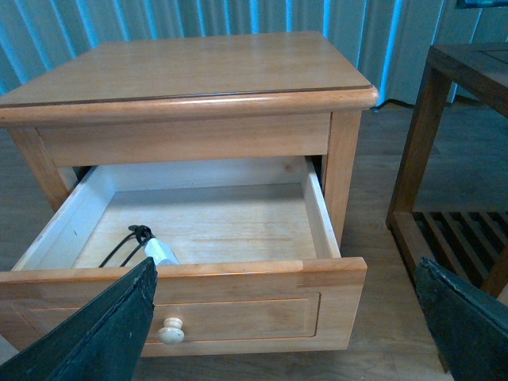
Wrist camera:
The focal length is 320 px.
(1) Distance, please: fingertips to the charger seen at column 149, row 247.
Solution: 336 mm
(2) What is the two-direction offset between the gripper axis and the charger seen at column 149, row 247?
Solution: left by 142 mm, down by 190 mm
